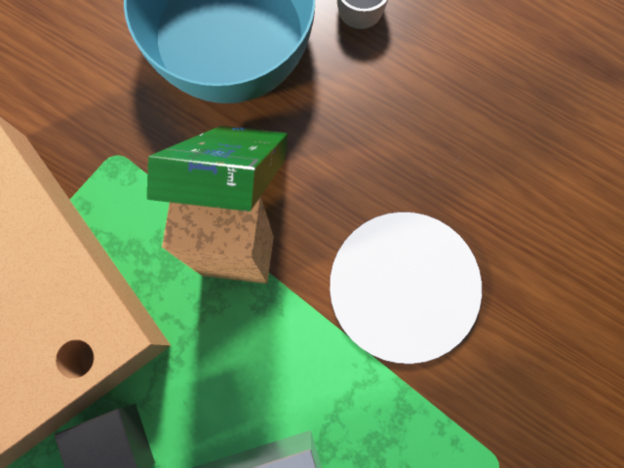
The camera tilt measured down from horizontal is 79°.
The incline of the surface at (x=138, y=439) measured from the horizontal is 90°.
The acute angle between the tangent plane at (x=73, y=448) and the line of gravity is 90°.
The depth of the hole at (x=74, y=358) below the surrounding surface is 4 centimetres.
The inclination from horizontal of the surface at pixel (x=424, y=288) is 0°.
